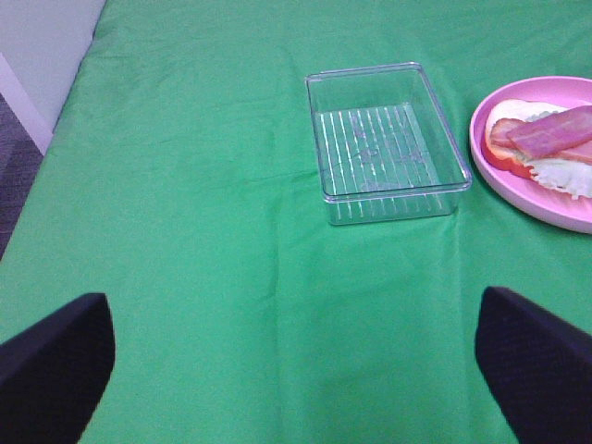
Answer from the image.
Could you estimate how far the spot at pixel (530, 363) is from the camera?
Answer: 0.098 m
Along the viewing direction, how far away is the spot at pixel (40, 85)?
Answer: 0.545 m
The spot at pixel (17, 376) is how far from the spot at pixel (390, 259)?
Answer: 0.361 m
